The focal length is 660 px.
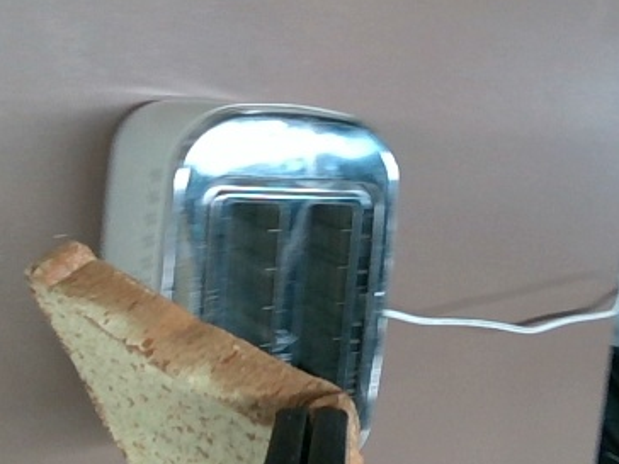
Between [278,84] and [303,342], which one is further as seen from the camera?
[278,84]

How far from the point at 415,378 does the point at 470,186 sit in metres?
0.21

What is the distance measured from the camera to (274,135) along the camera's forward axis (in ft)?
1.27

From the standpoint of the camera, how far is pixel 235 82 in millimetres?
555

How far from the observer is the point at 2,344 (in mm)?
510

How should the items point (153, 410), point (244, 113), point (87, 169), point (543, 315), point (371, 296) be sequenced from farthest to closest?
1. point (543, 315)
2. point (87, 169)
3. point (371, 296)
4. point (244, 113)
5. point (153, 410)

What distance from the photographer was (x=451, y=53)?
2.145ft

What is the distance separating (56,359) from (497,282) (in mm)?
463

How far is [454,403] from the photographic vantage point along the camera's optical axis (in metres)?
0.74

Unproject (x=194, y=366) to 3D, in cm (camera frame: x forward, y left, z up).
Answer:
(18.5, 3.1, -3.7)

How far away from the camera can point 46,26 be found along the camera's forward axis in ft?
1.58

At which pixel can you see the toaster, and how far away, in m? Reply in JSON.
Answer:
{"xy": [289, 252], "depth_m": 0.408}

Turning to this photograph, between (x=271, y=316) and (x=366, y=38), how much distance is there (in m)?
0.31

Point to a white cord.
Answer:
[521,328]

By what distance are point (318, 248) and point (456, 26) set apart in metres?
0.33

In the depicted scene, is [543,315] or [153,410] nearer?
[153,410]

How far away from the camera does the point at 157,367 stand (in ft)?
0.62

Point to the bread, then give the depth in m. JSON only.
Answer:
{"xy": [174, 388], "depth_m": 0.185}

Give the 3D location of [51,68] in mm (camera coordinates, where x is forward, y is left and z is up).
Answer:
(489, 188, 120)

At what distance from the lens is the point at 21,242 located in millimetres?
502
